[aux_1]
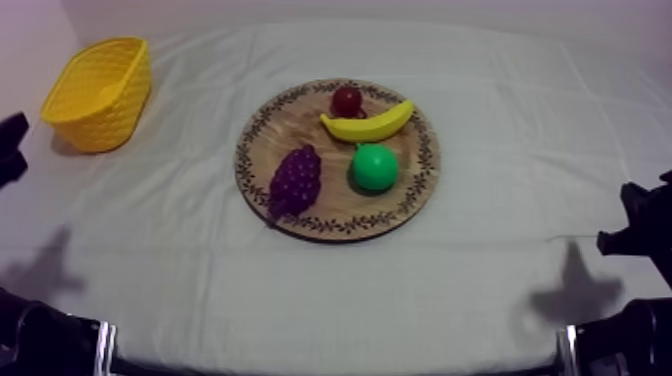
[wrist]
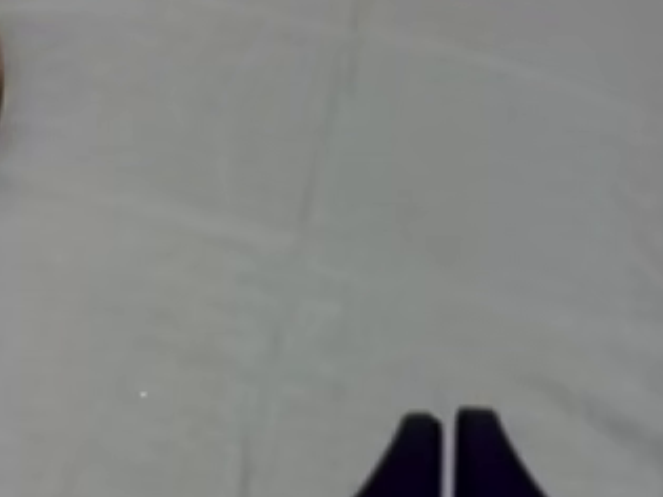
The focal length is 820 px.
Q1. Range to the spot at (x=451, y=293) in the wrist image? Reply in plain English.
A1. Estimated at 34.3 cm.

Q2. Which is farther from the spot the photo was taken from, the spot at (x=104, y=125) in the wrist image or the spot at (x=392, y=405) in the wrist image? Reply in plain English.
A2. The spot at (x=104, y=125) in the wrist image, by depth.

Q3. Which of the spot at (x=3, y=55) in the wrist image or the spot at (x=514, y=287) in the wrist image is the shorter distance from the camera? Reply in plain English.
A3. The spot at (x=514, y=287) in the wrist image is in front.

